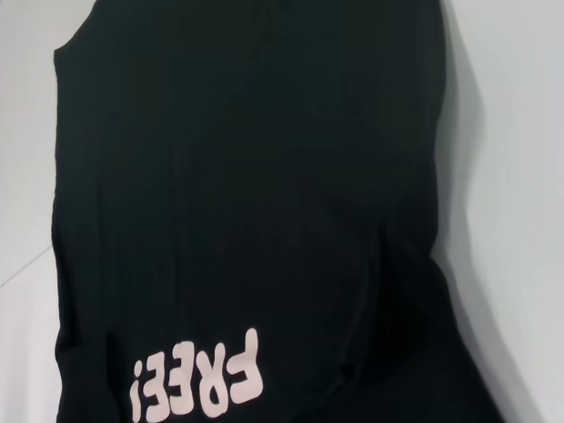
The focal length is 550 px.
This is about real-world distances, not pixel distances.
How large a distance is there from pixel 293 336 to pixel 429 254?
4.29 inches

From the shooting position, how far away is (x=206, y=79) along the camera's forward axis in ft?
1.572

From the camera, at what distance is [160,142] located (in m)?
0.518

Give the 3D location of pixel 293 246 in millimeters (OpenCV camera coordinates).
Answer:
(8, 24, 365)

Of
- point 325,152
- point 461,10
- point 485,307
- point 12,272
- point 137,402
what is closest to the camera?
point 485,307

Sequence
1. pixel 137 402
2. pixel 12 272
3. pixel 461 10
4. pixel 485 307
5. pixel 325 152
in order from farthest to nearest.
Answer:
pixel 12 272 > pixel 137 402 > pixel 325 152 > pixel 461 10 > pixel 485 307

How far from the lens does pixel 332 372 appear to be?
12.68 inches

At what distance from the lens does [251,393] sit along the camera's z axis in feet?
1.208

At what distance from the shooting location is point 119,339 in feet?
1.665

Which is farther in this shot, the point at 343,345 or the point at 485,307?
the point at 343,345

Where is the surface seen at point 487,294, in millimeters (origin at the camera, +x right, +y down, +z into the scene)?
(99, 40, 266)

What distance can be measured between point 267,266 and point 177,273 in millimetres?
111

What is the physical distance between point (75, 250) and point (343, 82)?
383 millimetres

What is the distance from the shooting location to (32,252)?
712 millimetres

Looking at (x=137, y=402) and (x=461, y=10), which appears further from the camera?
(x=137, y=402)

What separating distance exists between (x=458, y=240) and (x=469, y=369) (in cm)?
6.3

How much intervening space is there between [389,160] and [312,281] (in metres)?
0.090

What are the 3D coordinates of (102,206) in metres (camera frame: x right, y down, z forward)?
(-0.188, -0.005, 0.581)

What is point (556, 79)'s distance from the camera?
0.848 ft

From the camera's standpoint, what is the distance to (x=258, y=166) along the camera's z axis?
407mm

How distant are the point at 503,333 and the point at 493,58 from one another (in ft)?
0.452

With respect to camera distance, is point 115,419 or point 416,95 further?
point 115,419

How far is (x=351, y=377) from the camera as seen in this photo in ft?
1.021
